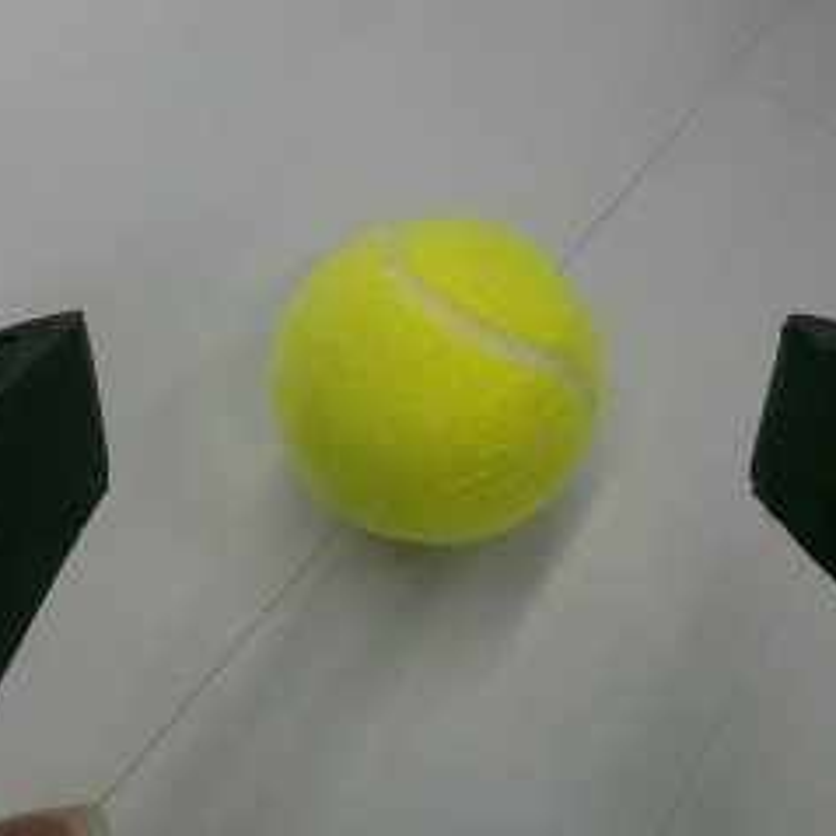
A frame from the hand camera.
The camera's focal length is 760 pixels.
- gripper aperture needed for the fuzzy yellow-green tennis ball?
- approx. 6.1 centimeters
